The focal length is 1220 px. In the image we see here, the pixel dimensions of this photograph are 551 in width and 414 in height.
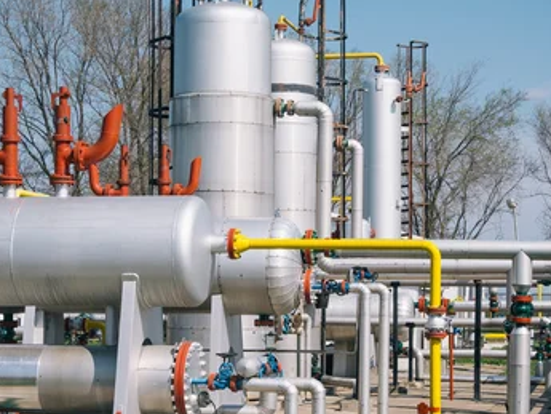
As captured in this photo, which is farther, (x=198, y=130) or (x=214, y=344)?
(x=198, y=130)

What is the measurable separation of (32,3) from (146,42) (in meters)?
4.11

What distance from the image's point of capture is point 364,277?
20.7 meters

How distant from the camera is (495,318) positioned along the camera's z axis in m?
29.5

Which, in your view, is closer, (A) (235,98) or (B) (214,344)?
(B) (214,344)

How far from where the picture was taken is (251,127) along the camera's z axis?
67.0 feet

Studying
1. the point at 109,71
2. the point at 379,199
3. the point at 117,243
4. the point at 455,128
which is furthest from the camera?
the point at 455,128

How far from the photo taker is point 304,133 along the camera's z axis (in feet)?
84.8

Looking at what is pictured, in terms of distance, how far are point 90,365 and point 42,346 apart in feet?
2.66

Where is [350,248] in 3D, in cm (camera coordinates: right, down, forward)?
(88, 49, 1440)

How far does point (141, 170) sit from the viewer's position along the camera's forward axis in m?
40.2

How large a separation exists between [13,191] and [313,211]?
35.4 ft

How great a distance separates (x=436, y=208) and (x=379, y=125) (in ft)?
70.3

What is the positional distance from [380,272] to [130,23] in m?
22.7

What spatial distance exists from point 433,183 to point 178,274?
4242 centimetres

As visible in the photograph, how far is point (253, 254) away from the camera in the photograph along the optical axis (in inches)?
689

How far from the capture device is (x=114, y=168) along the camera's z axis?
4474 cm

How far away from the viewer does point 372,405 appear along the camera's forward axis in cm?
2397

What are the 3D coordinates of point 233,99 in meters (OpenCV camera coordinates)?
(-0.69, -1.78, 20.37)

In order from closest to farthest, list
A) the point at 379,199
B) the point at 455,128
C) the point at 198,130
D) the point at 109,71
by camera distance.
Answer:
the point at 198,130, the point at 379,199, the point at 109,71, the point at 455,128

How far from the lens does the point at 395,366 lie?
2726 cm

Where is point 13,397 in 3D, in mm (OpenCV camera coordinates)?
(-3175, 2303, 14685)

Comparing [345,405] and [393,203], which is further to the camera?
[393,203]
